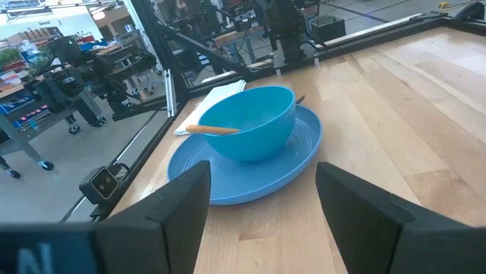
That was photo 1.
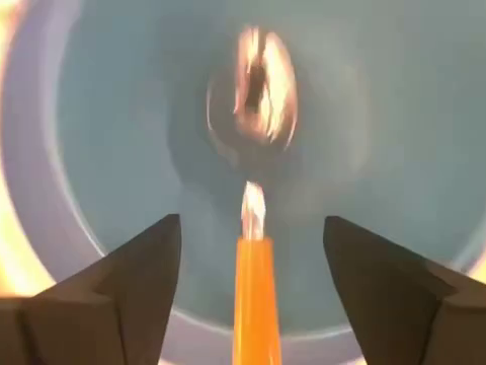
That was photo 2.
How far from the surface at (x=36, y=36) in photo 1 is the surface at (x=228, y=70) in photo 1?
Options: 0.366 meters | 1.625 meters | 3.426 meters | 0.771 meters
3.426 meters
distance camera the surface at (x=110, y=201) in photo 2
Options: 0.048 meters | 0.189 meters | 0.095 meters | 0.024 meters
0.189 meters
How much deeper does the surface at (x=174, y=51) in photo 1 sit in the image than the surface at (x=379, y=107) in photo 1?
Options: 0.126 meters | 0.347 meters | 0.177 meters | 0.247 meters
0.347 meters
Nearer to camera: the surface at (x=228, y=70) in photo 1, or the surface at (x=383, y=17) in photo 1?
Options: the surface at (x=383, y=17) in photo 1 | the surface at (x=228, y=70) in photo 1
the surface at (x=228, y=70) in photo 1
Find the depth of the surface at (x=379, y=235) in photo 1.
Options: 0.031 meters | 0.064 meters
0.064 meters
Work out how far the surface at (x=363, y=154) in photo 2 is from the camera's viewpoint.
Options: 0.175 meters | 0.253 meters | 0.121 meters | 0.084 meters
0.175 meters
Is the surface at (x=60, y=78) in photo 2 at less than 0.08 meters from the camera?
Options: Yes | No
No
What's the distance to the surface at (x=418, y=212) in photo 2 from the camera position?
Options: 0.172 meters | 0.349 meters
0.172 meters
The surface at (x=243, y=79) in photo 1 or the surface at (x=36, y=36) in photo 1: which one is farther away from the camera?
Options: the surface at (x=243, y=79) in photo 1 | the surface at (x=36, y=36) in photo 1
the surface at (x=36, y=36) in photo 1
